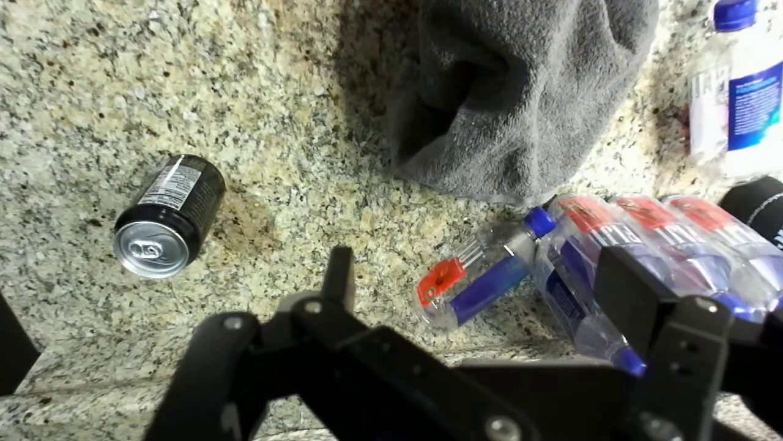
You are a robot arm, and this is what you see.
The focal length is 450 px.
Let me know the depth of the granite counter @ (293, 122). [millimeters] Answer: 435
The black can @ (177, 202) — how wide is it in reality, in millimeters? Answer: 61
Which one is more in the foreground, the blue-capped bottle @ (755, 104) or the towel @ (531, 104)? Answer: towel
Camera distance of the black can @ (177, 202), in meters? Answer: 0.362
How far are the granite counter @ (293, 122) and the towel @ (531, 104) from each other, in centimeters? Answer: 22.7
